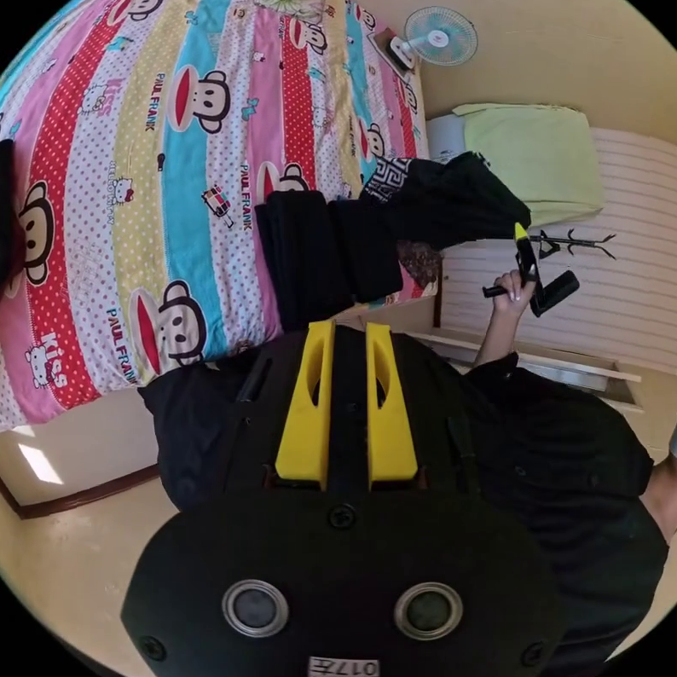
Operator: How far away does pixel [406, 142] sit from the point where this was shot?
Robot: Its depth is about 84.3 centimetres.
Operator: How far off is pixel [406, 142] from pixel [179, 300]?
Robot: About 110.6 centimetres.
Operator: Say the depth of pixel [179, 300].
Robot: The depth is 50.3 centimetres.
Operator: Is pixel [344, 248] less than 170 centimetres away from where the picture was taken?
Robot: Yes.
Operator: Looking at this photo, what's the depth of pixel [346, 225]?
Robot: 71.3 centimetres.
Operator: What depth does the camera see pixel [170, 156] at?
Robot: I'd estimate 39.2 centimetres.
